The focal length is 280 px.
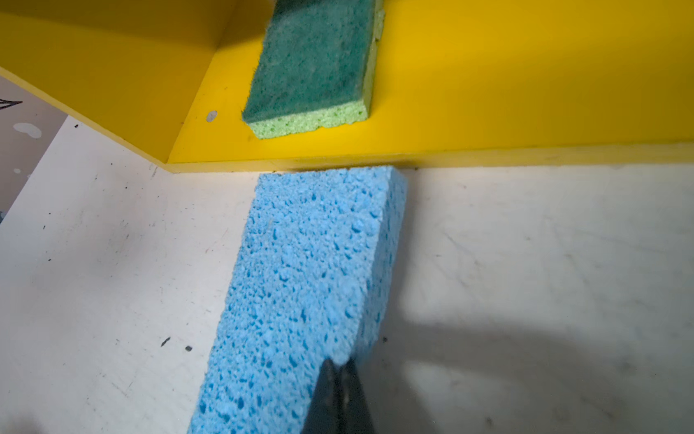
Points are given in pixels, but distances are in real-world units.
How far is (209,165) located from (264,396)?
0.465 feet

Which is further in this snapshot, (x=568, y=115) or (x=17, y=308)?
(x=17, y=308)

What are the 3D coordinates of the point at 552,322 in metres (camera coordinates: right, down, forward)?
(0.066, 0.032, 0.092)

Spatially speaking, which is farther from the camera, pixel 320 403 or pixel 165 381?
pixel 165 381

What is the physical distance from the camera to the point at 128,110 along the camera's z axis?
0.578 feet

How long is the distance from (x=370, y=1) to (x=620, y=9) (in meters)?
0.101

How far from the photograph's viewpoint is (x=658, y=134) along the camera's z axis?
89 mm

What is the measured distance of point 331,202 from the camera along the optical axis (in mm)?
107

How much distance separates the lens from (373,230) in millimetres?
95

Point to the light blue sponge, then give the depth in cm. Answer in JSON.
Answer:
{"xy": [307, 291], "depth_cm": 10.0}

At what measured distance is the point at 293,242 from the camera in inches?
4.32

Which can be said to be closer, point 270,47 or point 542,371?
point 542,371

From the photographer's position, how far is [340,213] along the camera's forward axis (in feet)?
0.339

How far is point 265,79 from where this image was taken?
15.1cm

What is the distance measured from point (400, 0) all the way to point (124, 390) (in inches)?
10.25

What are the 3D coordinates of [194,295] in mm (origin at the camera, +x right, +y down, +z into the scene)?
(-89, 43, 159)

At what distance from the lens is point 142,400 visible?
14.6 cm

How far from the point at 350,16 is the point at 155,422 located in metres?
0.218
